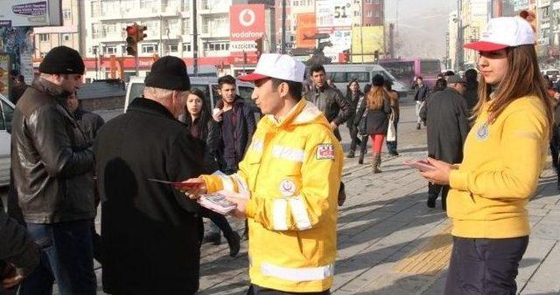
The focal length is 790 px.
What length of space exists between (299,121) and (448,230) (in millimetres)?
5381

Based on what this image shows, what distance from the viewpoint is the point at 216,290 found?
6105 mm

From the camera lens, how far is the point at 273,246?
323 cm

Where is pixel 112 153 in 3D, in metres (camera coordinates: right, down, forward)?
(-0.75, 0.03, 3.53)

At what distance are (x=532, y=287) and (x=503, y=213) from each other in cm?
306

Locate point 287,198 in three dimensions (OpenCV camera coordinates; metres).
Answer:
(0.03, 0.20, 3.14)

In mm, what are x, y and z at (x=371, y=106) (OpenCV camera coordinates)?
(1580, -703, 13602)

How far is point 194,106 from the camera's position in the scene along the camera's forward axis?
7289 millimetres

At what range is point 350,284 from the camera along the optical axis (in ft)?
20.5

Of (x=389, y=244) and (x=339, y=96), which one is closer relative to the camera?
(x=389, y=244)

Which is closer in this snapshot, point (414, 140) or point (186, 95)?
point (186, 95)

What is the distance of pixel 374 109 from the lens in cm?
1353

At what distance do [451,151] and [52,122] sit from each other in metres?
6.02

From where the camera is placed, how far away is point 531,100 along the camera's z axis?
318 centimetres

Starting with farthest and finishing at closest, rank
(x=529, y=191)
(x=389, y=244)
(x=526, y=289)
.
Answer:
(x=389, y=244)
(x=526, y=289)
(x=529, y=191)

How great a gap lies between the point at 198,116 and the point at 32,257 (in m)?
4.32

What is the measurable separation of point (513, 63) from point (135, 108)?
5.43ft

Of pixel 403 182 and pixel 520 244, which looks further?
pixel 403 182

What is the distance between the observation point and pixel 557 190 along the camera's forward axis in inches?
433

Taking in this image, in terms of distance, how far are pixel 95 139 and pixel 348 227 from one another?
5228 millimetres

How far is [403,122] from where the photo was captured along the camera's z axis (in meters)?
28.1

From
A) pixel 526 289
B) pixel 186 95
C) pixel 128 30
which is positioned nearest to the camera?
pixel 186 95

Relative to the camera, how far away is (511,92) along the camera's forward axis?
319 cm
